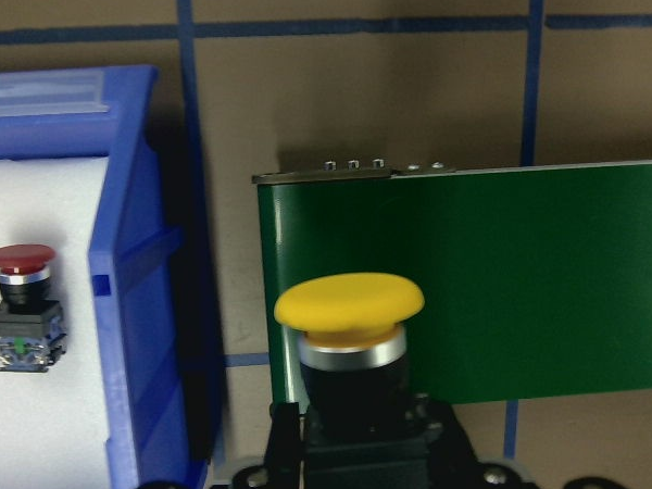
Operator: Could you estimate how far the spot at pixel column 105, row 309 is from the camera? In mm, please. Digits only.
Robot: 234
Operator: Where along the depth axis is the spot at pixel column 29, row 478, counting from the camera? In mm, please. Digits only.
Robot: 363
Operator: What depth does the camera see the spot at pixel column 88, row 130 at? In mm, please. Digits only.
Robot: 295
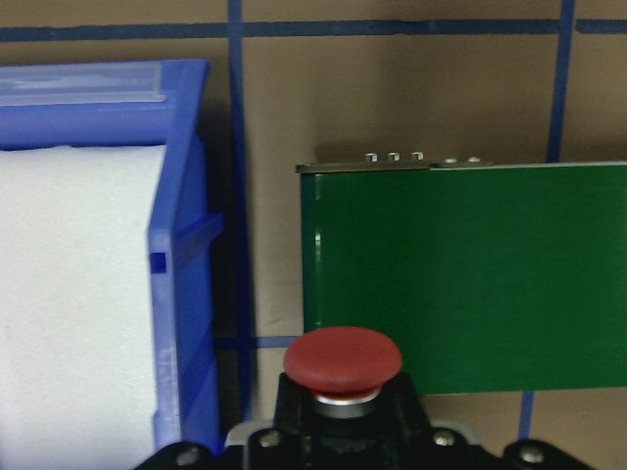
Operator: Could you estimate how far the spot at pixel column 506, row 236 is from the camera? In mm, please. Digits only.
Robot: 289
Operator: Where along the depth axis is the spot at pixel column 351, row 287, counting from the camera? In mm, please. Digits only.
Robot: 294
Operator: What depth does the camera see the spot at pixel column 17, row 168 at? In mm, please. Digits only.
Robot: 314
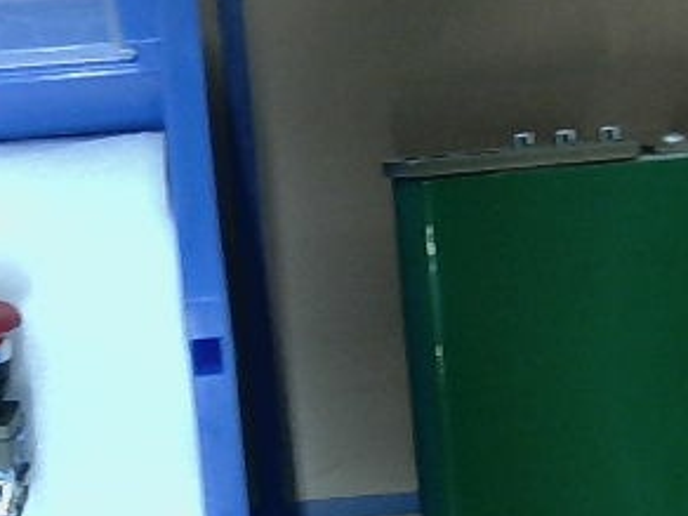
Operator: Could you estimate how far the spot at pixel column 206, row 432 is from the camera? In mm, please. Digits only.
Robot: 289
Operator: Where along the depth axis is the spot at pixel column 646, row 319, counting from the camera? In mm, please. Digits only.
Robot: 377
Operator: What depth does the camera see the spot at pixel column 147, row 262 at? In mm, please. Digits only.
Robot: 388
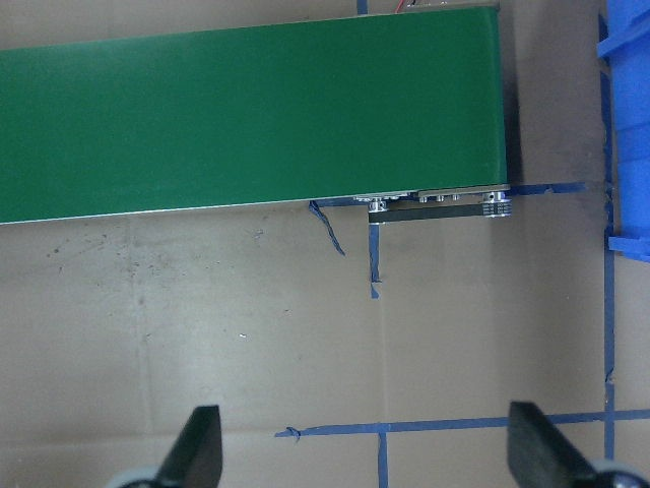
Operator: Could you estimate how far the spot at pixel column 137, row 250 is from the camera? In mm, please. Digits only.
Robot: 490
Operator: Where along the depth axis is the spot at pixel column 548, row 209, counting from the camera? In mm, please. Digits only.
Robot: 480
Operator: What depth does the camera see the spot at pixel column 139, row 235 at? In mm, please. Digits only.
Robot: 489
